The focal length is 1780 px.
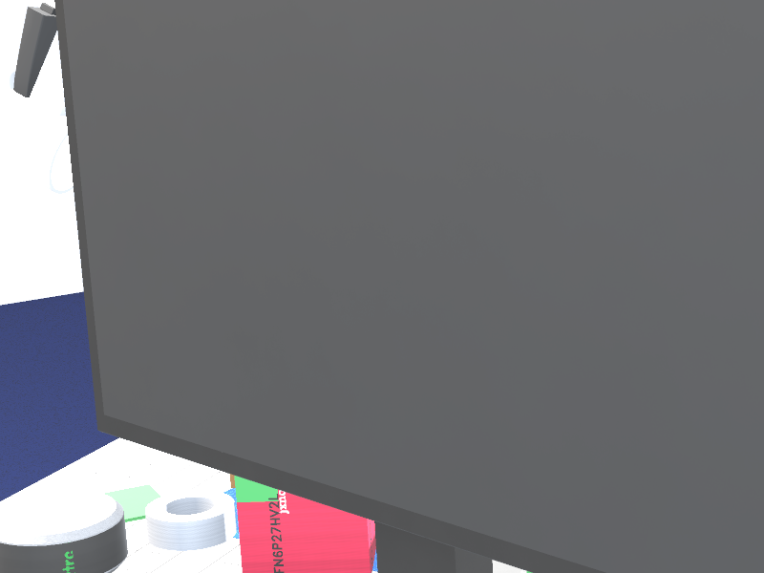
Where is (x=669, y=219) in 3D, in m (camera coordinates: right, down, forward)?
(0.112, -0.026, 0.691)

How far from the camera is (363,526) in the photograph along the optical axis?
1.034 m

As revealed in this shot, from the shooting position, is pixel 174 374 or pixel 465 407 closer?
pixel 465 407

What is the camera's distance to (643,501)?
731 mm

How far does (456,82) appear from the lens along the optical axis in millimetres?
760

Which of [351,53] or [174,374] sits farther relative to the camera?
[174,374]

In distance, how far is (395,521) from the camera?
84.9 cm

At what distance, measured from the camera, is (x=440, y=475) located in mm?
818

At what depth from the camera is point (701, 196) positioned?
678 mm

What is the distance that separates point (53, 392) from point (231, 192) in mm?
3005

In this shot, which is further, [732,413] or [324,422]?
[324,422]

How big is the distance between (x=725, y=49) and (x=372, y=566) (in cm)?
49.4

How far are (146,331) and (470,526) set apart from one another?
246 mm

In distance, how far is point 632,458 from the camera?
730 millimetres

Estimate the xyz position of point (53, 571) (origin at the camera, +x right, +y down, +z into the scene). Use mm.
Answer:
(-193, 168, 1049)

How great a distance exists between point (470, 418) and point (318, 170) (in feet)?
0.457

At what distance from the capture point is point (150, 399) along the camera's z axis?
0.980 metres
